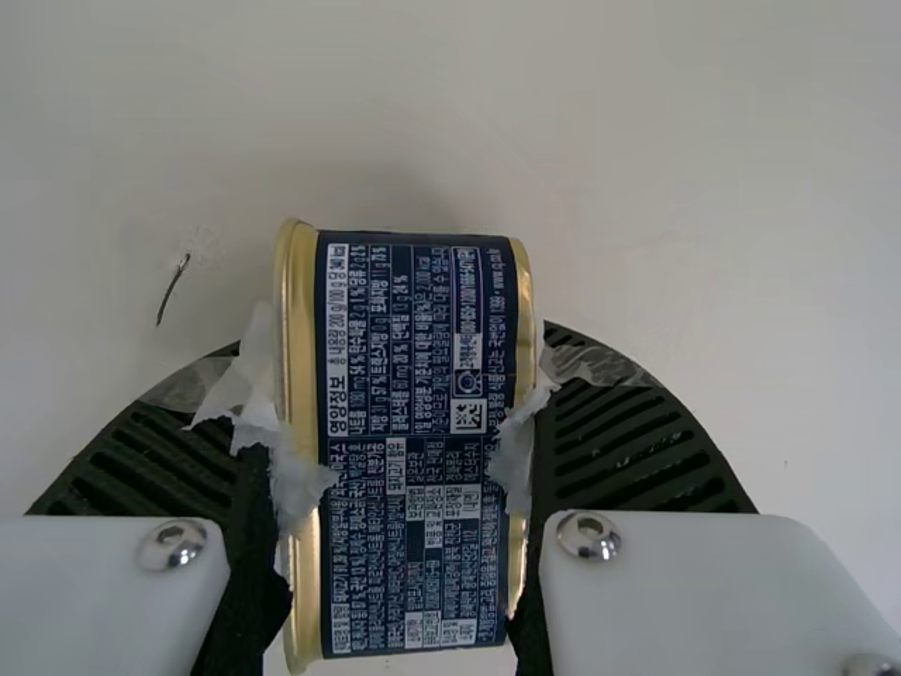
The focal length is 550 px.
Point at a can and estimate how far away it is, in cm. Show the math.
Pixel: (404, 351)
Endpoints: (403, 234), (409, 649)
Apparent size = √((409 - 403)² + (649 - 234)²) = 415 px
Physical size ≈ 8.2 cm
Depth = focal length × physical size / apparent size = 550 × 8.2 / 415 = 10.9 cm
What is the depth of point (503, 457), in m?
0.10
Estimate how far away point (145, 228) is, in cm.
13.8
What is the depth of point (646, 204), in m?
0.16
